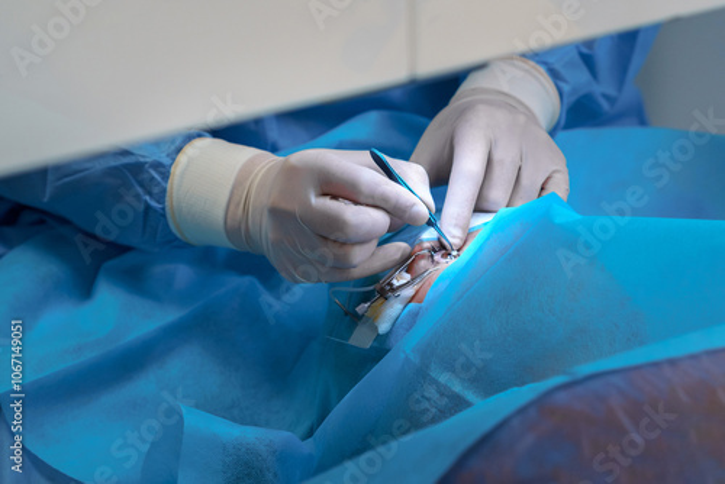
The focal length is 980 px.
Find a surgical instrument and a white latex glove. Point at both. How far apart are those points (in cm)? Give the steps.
Surgical instrument: at (405, 184), depth ≈ 74.2 cm
White latex glove: at (295, 206), depth ≈ 76.2 cm
Difference across the image ≈ 8.7 cm
Depth difference = 76.2 - 74.2 = 2.0 cm
Distance = √(difference across the image² + depth difference²) = √(8.7² + 2.0²) = 8.9 cm
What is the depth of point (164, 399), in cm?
78.7
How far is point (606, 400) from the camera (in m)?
0.52
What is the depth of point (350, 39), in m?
0.70
